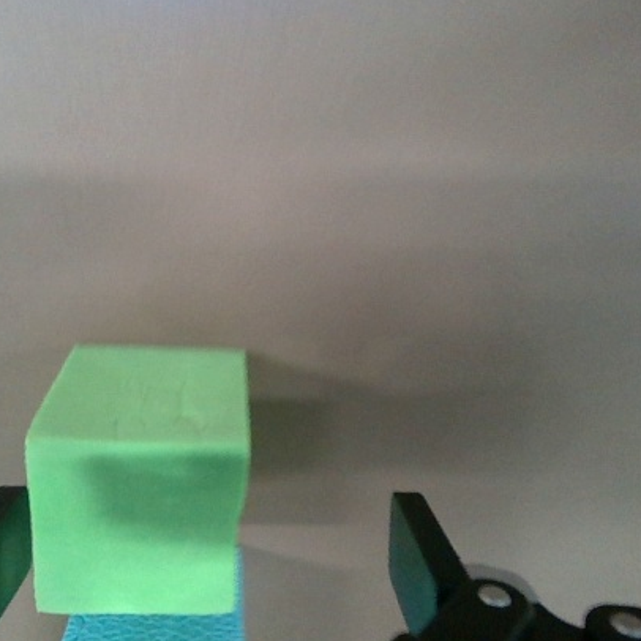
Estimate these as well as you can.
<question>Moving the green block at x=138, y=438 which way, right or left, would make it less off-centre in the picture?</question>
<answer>Right.</answer>
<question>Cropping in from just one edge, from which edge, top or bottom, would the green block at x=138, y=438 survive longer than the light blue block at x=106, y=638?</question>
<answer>Bottom.</answer>
